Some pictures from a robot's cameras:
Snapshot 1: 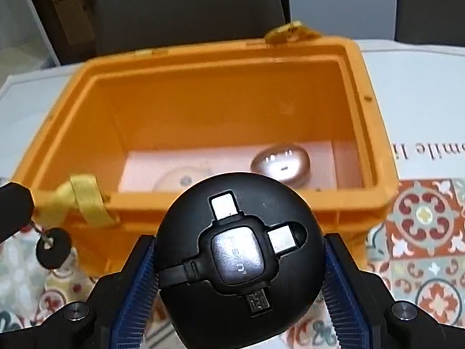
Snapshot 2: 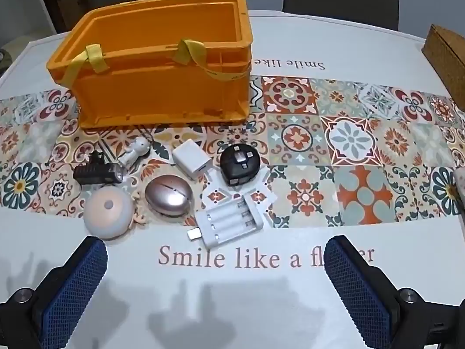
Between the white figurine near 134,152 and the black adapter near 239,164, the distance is 6 inches.
